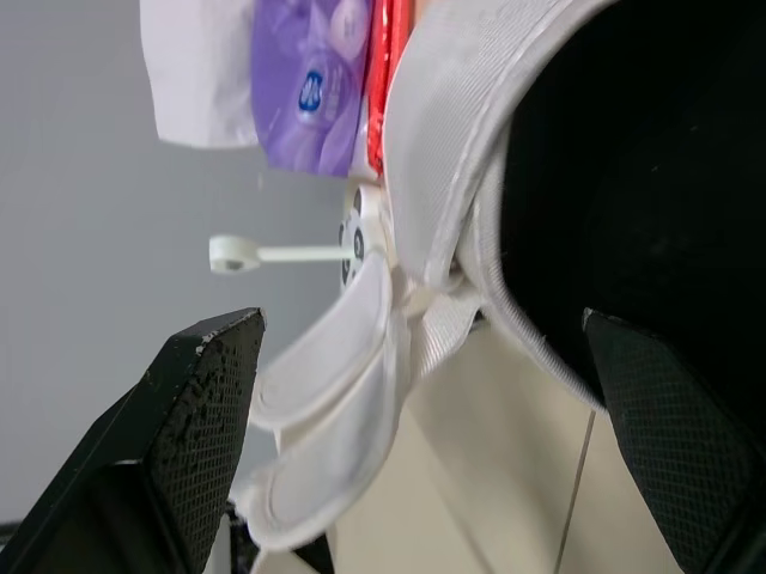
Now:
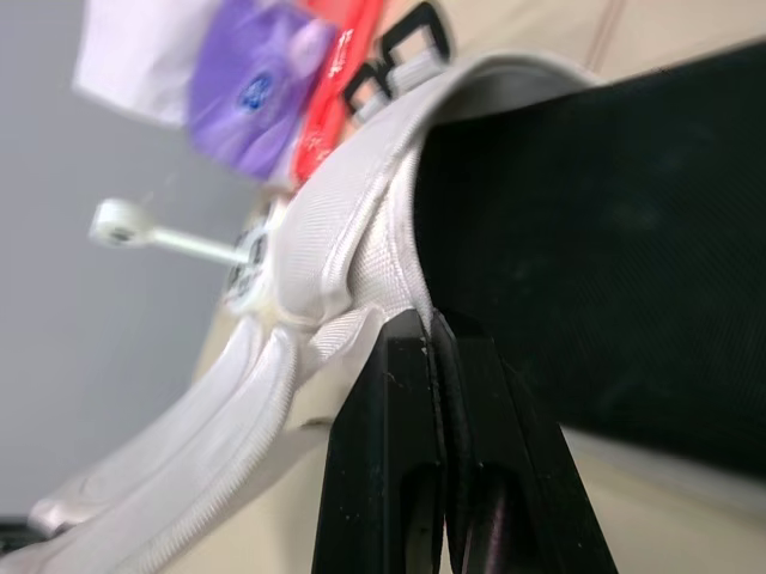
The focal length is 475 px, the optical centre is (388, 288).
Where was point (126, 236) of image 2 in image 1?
[237, 265]
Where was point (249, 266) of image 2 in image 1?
[355, 258]
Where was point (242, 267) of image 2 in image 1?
[351, 261]
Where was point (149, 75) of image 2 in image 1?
[213, 107]
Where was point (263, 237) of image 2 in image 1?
[359, 231]
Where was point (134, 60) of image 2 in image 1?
[196, 96]
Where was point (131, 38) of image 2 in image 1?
[187, 77]
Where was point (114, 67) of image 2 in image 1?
[182, 110]
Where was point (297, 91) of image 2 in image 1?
[352, 75]
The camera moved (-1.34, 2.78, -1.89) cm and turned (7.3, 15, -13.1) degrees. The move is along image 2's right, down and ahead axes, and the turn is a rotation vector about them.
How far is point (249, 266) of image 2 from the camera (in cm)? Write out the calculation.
In image 1: (355, 258)
Lens distortion: small
Without the rotation = (355, 258) rotated by (-7.3, -15, 13.1) degrees = (227, 297)
Parallax in y = 297 − 266 = 31 px
Pixels from centre = 297 − 288 = 9 px
Depth = (focal length × move down − pixels from centre × move ahead) / parallax = (475 × 2.78 − 9 × (-1.89)) / 31 = (1320.5 − (-17.01)) / 31 = 1337.51 / 31 = 43.1 cm
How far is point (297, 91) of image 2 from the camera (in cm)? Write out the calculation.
In image 1: (352, 75)
Lens distortion: small
Without the rotation = (352, 75) rotated by (-7.3, -15, 13.1) degrees = (271, 120)
Parallax in y = 120 − 91 = 29 px
Pixels from centre = 120 − 288 = -168 px
Depth = (focal length × move down − pixels from centre × move ahead) / parallax = (475 × 2.78 − (-168) × (-1.89)) / 29 = (1320.5 − 317.52) / 29 = 1002.98 / 29 = 34.6 cm
